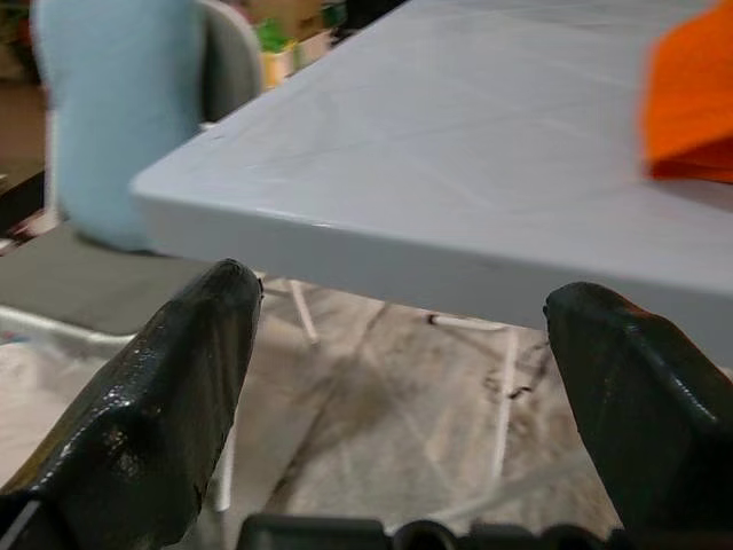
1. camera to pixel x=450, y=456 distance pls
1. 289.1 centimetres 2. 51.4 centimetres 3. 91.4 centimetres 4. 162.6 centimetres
3
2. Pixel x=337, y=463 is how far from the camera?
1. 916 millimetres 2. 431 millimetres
1
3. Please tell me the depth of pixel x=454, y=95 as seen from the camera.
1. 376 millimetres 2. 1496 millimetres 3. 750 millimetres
1
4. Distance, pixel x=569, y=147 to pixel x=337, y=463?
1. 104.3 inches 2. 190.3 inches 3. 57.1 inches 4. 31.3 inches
4
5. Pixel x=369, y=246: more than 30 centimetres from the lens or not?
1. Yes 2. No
2
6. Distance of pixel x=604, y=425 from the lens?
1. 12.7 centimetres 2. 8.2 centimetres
2
